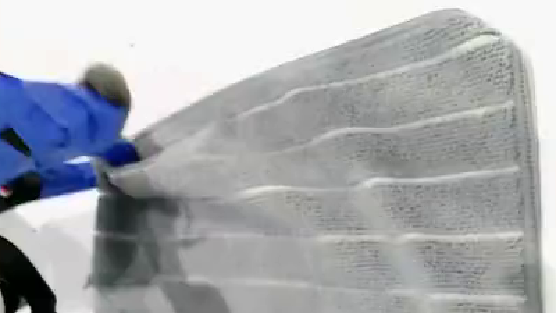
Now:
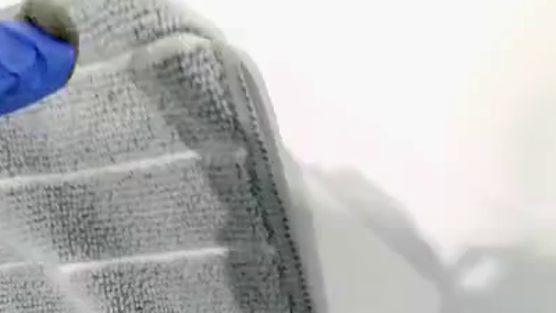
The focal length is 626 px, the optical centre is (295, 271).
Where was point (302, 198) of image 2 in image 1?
[551, 151]
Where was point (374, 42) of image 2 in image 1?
out of view
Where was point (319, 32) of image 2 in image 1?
out of view
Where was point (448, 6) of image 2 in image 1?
out of view
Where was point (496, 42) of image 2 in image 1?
out of view
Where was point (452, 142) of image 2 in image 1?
out of view
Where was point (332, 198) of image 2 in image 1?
out of view
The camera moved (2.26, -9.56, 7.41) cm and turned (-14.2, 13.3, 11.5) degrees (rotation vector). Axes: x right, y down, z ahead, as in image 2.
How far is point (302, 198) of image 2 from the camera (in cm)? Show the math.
Match in image 1: (551, 151)
Lens distortion: small
With the camera's turn undone = (551, 151) rotated by (14.2, -13.3, -11.5) degrees = (364, -45)
Shift in y = -45 - 198 = -243 px
Pixels from centre = -45 - 271 = -316 px
Depth = (focal length * move down - pixels from centre * move ahead) / shift = (626 * (-9.56) - (-316) * 7.41) / (-243) = (-5984.56 - (-2341.56)) / (-243) = -3643 / (-243) = 15.0 cm
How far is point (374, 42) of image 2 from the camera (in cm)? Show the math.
Match in image 1: out of view, so can't triangulate
Depth: about 13.3 cm
